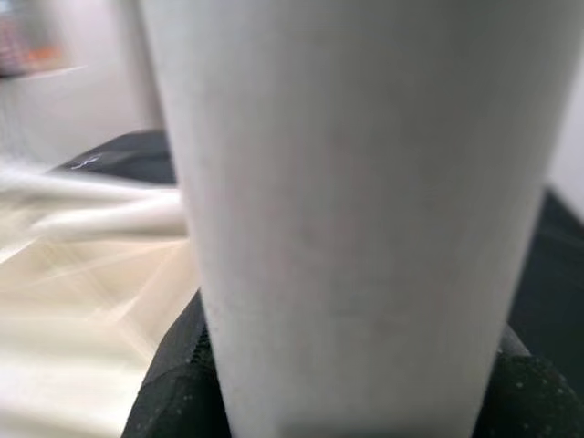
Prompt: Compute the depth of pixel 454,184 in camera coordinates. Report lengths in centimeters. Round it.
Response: 4

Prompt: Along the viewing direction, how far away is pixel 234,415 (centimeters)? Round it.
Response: 6

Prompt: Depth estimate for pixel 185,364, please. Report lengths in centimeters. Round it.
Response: 6

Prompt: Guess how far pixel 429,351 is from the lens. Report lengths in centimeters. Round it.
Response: 5

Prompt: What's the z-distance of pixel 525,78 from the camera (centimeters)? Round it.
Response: 4

